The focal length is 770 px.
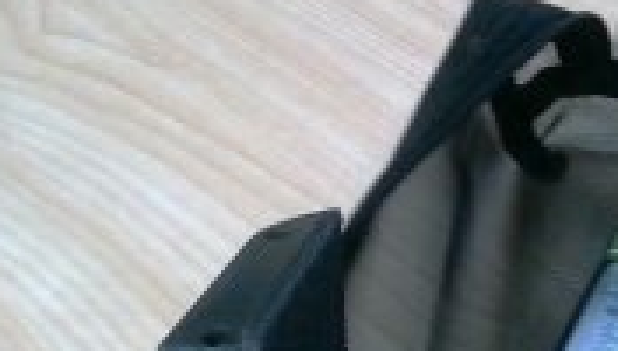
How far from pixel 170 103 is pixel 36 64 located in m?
0.065

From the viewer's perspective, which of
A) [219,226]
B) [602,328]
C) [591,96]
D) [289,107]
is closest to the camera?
[602,328]

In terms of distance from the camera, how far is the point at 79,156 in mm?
278

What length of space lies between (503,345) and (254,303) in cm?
12.3

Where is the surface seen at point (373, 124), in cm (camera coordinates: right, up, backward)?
(2.1, 1.6, -24.6)

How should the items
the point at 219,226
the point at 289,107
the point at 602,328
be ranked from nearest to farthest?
the point at 602,328
the point at 219,226
the point at 289,107

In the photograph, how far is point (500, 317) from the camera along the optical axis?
0.626 feet

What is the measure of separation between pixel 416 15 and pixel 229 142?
78mm

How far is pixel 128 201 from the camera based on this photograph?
0.258m

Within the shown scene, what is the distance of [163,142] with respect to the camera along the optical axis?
270 millimetres

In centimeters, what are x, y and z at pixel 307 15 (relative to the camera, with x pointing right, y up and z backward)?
(0.1, 5.7, -28.8)

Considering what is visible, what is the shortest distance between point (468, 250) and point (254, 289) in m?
0.132

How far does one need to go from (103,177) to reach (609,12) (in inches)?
6.88

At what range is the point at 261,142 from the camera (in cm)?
25.6

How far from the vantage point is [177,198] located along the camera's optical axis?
253mm

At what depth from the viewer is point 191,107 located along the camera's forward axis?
0.276 meters

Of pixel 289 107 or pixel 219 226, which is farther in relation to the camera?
pixel 289 107

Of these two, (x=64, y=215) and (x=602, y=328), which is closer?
(x=602, y=328)

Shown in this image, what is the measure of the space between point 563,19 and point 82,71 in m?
0.198

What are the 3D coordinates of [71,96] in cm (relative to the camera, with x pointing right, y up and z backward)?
(-8.1, 2.7, -29.8)

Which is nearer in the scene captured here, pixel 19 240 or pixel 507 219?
pixel 507 219

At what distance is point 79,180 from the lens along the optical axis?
0.890ft

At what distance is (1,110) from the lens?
12.03 inches
